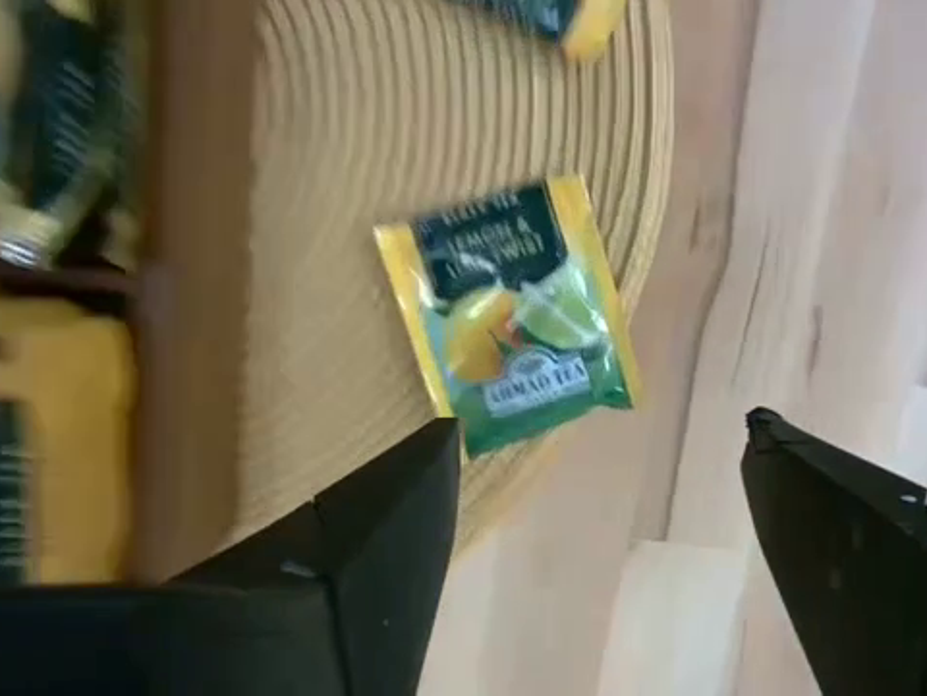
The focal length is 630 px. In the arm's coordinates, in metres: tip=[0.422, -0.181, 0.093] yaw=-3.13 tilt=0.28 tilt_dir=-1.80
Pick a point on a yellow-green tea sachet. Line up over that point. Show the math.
Yellow-green tea sachet: pixel (506, 318)
Spot straight below the gripper: (570, 379)
Offset right in the picture ≈ -0.020 m
Offset up in the picture ≈ 0.018 m
Picture right, in the arm's axes = (cos(yaw), sin(yaw)) = (cos(-3.13), sin(-3.13)) = (-1.000, -0.012)
Picture up, in the arm's axes = (-sin(yaw), cos(yaw)) = (0.012, -1.000)
Move = offset right · picture right + offset up · picture up = -0.020 · (-1.000, -0.012) + 0.018 · (0.012, -1.000) = (0.020, -0.018) m
Goal = tip + move = (0.422, -0.181) + (0.020, -0.018) = (0.442, -0.199) m
Length of the move = √(0.020² + (-0.018)²) = 0.027 m
Lined up before the move (within 0.02 m)? 0.027 ≥ 0.02, so no
